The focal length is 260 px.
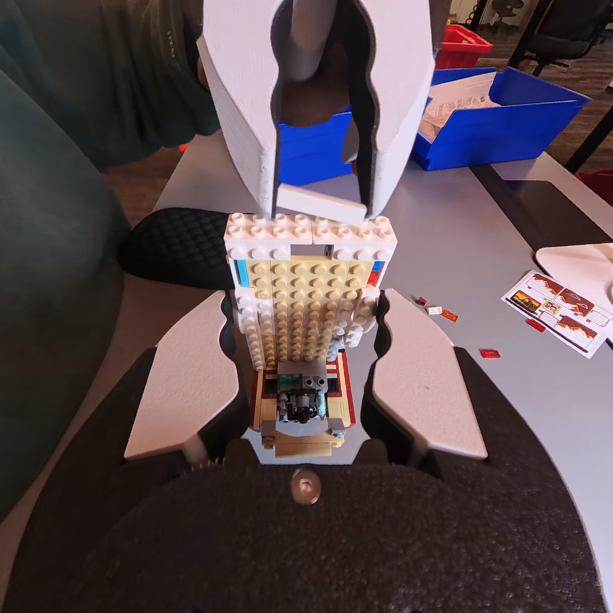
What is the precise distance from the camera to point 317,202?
91 mm

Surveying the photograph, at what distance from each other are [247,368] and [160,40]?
11.79 inches

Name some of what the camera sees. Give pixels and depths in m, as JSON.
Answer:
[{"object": "grey table", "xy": [536, 402], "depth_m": 0.240}, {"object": "sticker sheet", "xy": [560, 315], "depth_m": 0.298}, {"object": "lego build", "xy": [298, 308], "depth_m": 0.122}]

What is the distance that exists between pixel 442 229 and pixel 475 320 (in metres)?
0.164

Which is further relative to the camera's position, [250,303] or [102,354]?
[102,354]

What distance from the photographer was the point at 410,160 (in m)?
0.514

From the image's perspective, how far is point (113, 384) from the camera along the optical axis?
238 mm

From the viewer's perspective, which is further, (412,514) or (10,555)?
(10,555)

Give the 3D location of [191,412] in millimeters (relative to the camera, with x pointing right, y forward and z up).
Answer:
(-30, 67, -28)

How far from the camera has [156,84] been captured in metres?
0.255

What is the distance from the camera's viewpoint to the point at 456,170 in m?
0.494

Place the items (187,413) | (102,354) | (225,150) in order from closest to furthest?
(187,413) < (102,354) < (225,150)

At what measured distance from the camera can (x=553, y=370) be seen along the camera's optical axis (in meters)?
0.259

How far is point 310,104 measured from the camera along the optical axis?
14.4cm

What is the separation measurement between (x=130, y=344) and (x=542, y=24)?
4226mm

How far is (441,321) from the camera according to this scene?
0.290 m

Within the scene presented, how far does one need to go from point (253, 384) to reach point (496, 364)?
9.74 inches

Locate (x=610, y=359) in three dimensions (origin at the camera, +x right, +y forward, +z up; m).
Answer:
(0.317, 0.268, -0.056)
